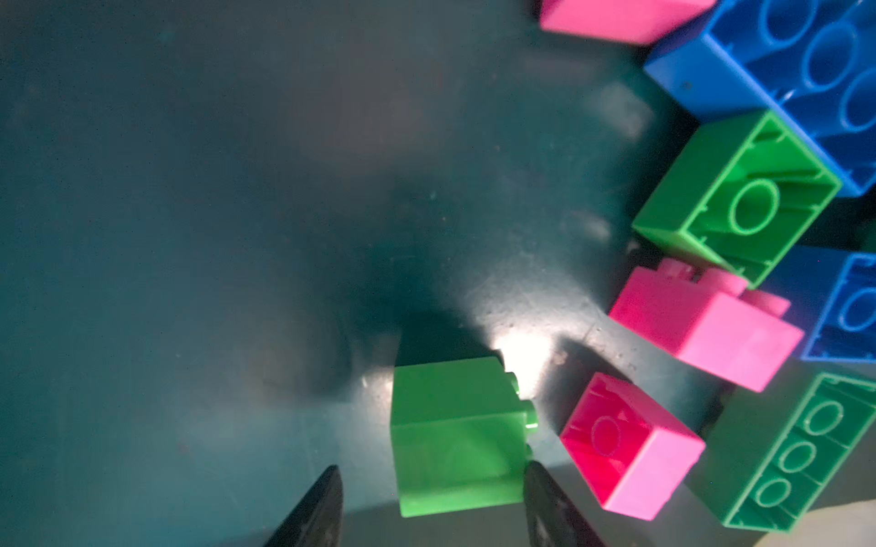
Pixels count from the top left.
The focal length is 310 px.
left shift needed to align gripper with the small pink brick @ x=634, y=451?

nope

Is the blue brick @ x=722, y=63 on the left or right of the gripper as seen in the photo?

right

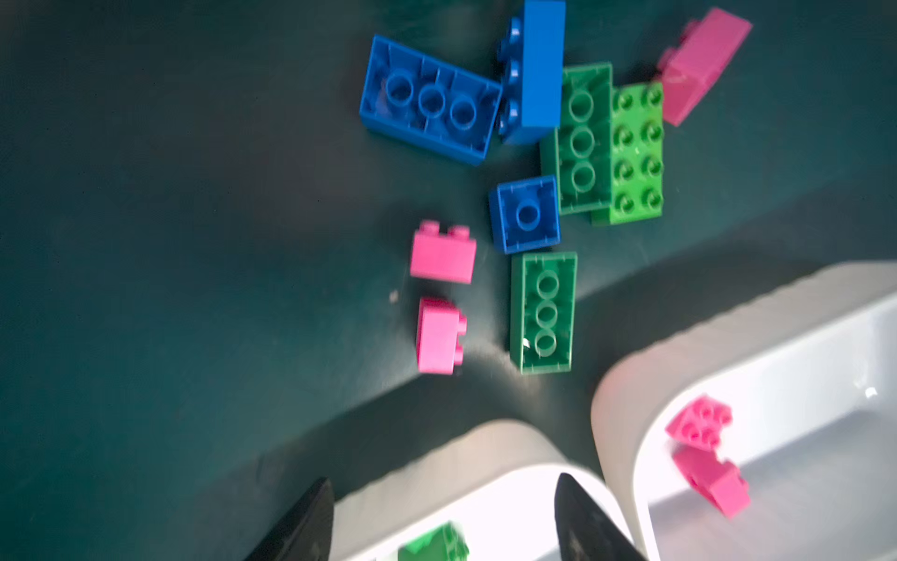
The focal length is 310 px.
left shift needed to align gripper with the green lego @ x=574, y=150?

nope

